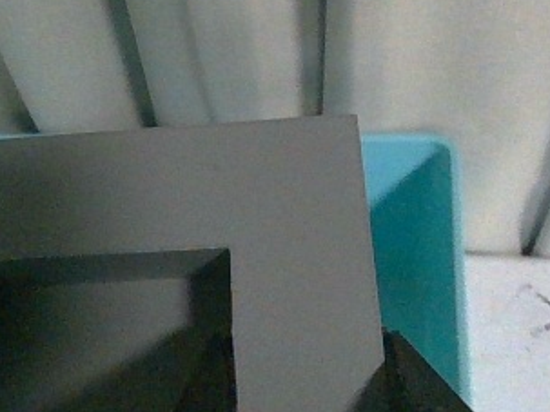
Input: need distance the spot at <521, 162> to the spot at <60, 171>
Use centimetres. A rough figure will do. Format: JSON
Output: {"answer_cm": 30}
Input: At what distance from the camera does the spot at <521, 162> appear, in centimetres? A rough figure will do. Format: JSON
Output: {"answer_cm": 35}
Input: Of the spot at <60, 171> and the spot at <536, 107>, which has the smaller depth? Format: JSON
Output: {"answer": "spot at <60, 171>"}
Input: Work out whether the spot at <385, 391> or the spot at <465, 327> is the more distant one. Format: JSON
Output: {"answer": "spot at <465, 327>"}
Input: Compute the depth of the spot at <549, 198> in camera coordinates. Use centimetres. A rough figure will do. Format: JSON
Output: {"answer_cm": 38}
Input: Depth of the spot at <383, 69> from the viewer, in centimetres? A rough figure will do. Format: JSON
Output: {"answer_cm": 31}
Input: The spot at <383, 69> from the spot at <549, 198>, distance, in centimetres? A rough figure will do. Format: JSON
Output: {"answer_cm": 12}
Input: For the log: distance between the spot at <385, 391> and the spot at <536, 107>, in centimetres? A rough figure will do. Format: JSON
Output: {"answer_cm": 27}
